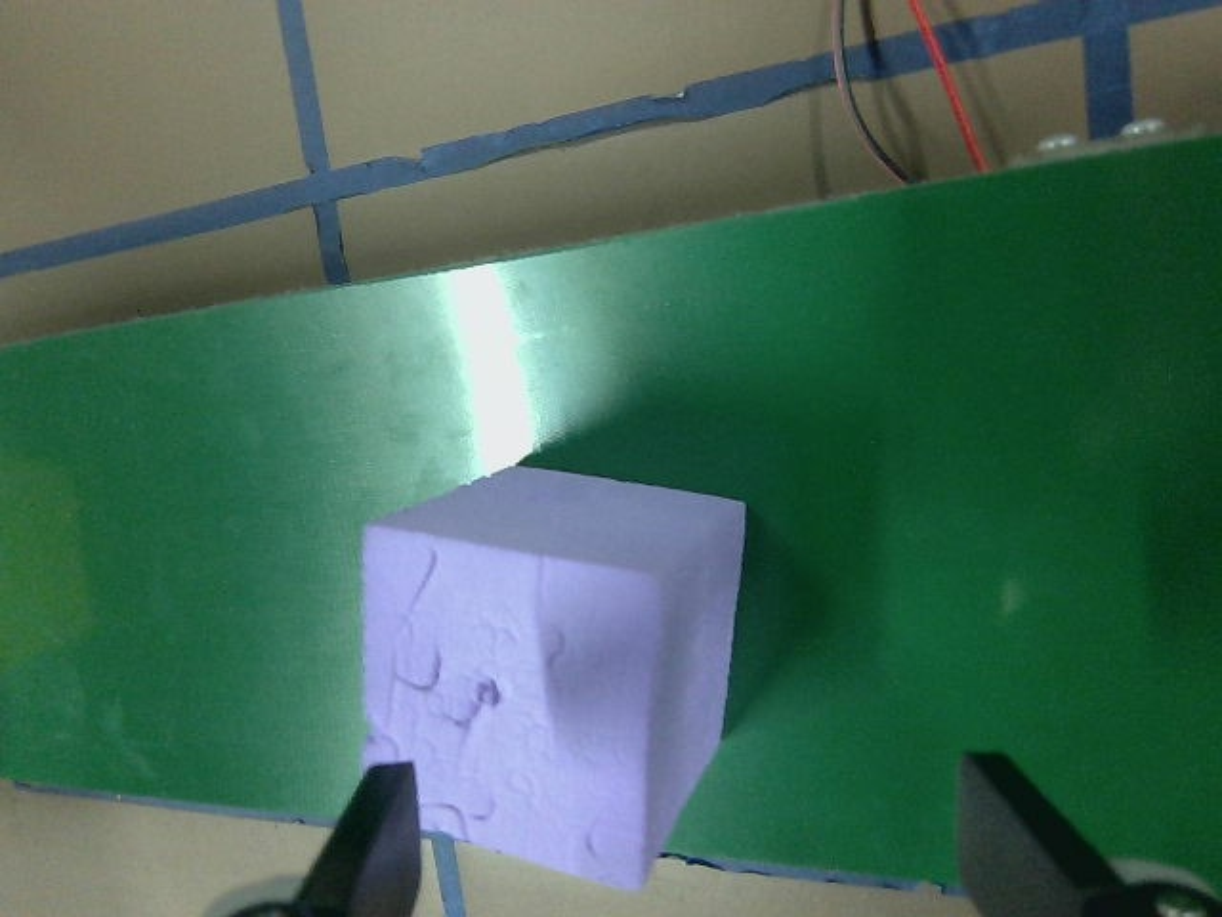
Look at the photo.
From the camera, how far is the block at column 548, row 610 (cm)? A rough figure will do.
~15 centimetres
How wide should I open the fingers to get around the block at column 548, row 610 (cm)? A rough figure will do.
~8 centimetres
